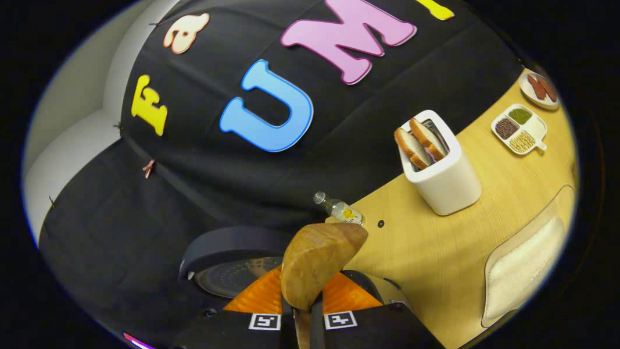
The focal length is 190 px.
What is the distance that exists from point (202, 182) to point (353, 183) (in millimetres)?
663

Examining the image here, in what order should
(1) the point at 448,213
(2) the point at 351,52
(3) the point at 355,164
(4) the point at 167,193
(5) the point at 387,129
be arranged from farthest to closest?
(4) the point at 167,193
(3) the point at 355,164
(5) the point at 387,129
(2) the point at 351,52
(1) the point at 448,213

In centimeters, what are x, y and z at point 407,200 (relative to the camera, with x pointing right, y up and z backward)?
(28.5, -8.3, -48.6)

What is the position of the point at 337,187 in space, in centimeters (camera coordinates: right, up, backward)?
(10.7, -5.4, -70.8)

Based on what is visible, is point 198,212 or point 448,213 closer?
point 448,213

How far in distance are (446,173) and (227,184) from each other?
0.779m

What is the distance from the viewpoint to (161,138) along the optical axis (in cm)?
65.2

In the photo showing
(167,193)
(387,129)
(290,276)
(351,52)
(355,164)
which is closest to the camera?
(290,276)

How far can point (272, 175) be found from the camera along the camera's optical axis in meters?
0.721

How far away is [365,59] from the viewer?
0.436m

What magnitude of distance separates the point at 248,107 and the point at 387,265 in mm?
683

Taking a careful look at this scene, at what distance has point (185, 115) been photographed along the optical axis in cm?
61.5

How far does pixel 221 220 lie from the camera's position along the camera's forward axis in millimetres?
850

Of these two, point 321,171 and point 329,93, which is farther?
point 321,171

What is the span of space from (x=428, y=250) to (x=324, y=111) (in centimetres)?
52.7

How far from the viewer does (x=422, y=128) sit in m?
0.305

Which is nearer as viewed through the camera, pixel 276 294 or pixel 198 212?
pixel 276 294

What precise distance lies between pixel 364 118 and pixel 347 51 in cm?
25.2

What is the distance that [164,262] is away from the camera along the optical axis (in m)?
0.715

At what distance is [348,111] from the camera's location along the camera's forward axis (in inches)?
21.56

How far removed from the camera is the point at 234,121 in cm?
60.7

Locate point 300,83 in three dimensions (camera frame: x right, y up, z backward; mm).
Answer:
(-26, 321, -515)

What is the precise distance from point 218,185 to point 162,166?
33.5 cm
